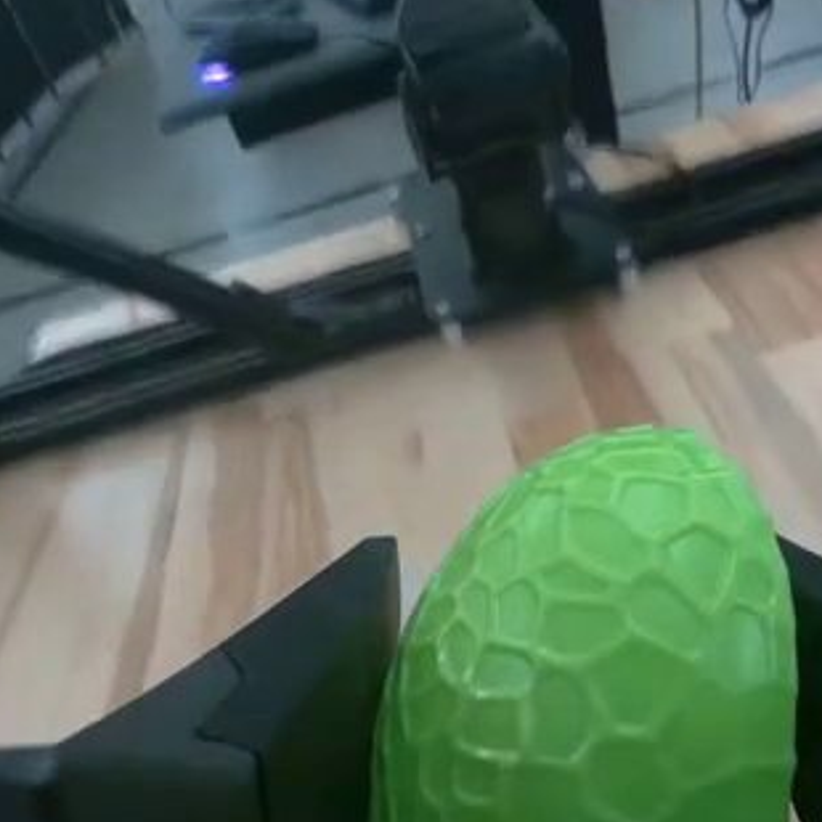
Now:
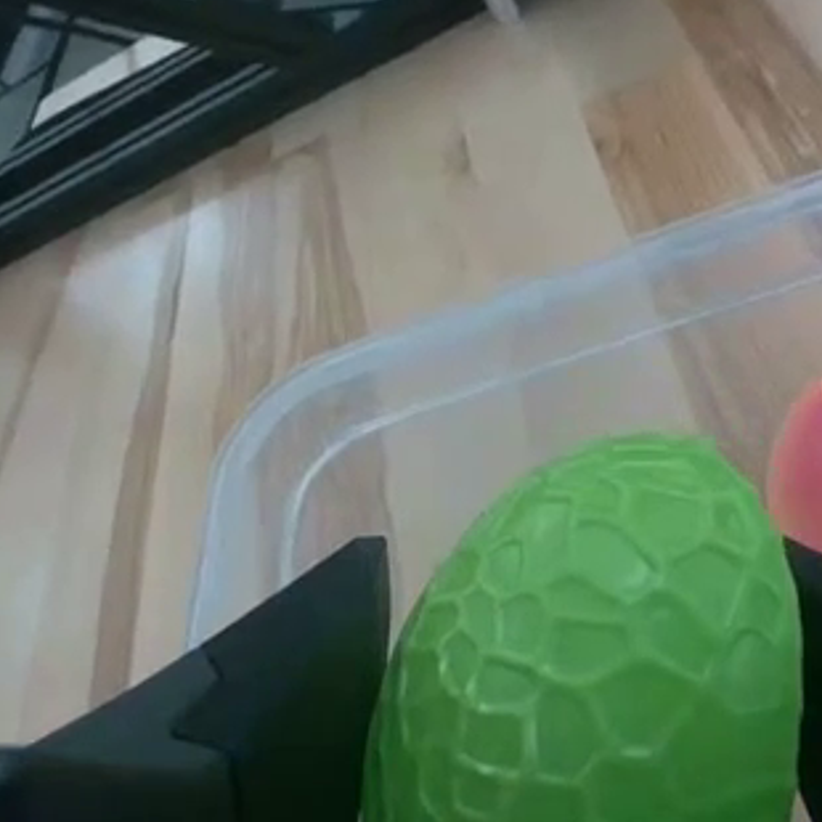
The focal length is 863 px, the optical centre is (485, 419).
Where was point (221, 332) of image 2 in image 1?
[211, 555]
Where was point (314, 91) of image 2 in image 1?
[299, 371]
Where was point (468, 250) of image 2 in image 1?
[417, 520]
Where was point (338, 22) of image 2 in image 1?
[328, 330]
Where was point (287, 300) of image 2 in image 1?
[270, 537]
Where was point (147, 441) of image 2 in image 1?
[142, 638]
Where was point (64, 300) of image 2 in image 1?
[65, 508]
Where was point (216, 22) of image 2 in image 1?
[237, 316]
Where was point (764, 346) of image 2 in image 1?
hidden
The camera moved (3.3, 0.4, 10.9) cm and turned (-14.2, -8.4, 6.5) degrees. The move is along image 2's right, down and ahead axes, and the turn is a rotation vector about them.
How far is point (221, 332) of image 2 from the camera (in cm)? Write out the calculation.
In image 1: (211, 555)
Lens distortion: small
With the camera's turn undone = (211, 555) rotated by (14.2, 8.4, -6.5) degrees = (352, 361)
Disparity in x = 352 - 221 = 131 px
Pixels from centre = 352 - 485 = -133 px
Depth = (focal length * move right - pixels from centre * move ahead) / disparity = (863 * 3.3 - (-133) * 10.9) / 131 = (2847.9 - (-1449.7)) / 131 = 4297.6 / 131 = 32.8 cm
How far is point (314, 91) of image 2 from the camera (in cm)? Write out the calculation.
In image 1: (299, 371)
Lens distortion: small
With the camera's turn undone = (299, 371) rotated by (14.2, 8.4, -6.5) degrees = (407, 168)
Disparity in x = 407 - 314 = 93 px
Pixels from centre = 407 - 485 = -78 px
Depth = (focal length * move right - pixels from centre * move ahead) / disparity = (863 * 3.3 - (-78) * 10.9) / 93 = (2847.9 - (-850.2)) / 93 = 3698.1 / 93 = 39.8 cm
